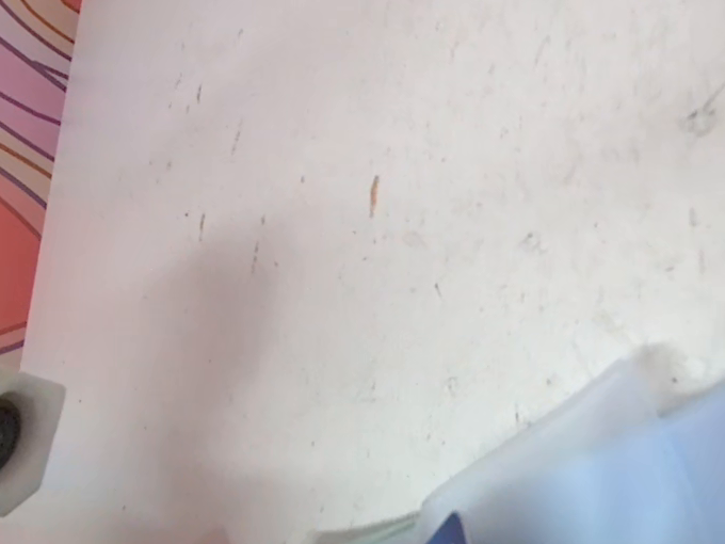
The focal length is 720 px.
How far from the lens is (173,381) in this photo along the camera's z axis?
285 millimetres

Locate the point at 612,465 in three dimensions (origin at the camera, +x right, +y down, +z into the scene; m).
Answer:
(0.038, 0.028, 0.102)

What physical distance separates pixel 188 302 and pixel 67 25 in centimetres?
46.6

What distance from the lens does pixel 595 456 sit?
0.347 ft

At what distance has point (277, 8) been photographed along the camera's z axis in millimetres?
269

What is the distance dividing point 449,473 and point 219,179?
17.4 centimetres

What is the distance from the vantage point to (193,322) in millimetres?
278

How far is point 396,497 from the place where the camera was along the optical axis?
5.99 inches

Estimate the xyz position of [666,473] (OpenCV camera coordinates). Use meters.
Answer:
(0.042, 0.026, 0.092)

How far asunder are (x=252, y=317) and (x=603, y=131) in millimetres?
140

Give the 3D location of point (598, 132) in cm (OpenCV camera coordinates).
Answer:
(4.2, -2.3, 12.3)

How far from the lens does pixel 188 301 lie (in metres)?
0.288

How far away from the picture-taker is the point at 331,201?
0.206m

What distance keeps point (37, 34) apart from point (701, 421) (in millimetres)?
668

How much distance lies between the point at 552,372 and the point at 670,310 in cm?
2.5

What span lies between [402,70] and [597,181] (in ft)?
0.259

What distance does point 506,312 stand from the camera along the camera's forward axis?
13.4 centimetres

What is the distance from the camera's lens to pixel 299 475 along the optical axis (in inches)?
7.49
